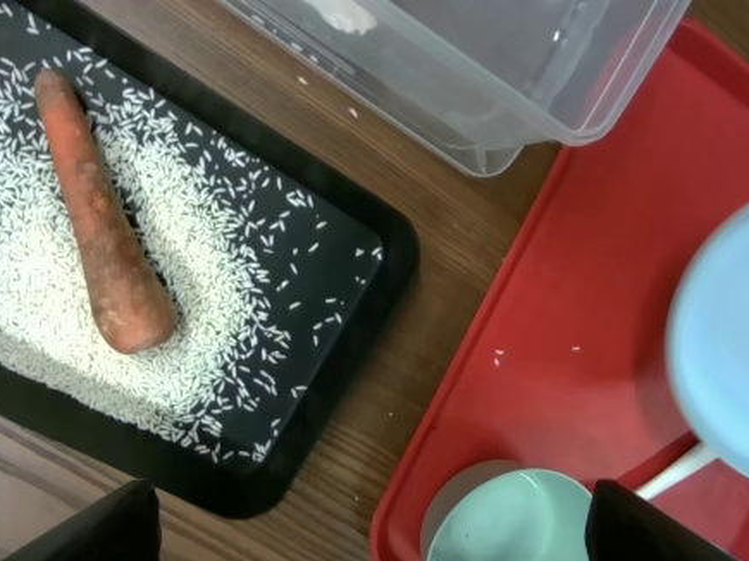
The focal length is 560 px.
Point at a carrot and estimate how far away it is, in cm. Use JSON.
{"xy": [129, 300], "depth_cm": 27.1}
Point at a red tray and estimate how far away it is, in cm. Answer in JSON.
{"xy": [558, 405], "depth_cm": 37.5}
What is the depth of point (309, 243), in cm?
32.5
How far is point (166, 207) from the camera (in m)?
0.303
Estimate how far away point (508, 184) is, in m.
0.353
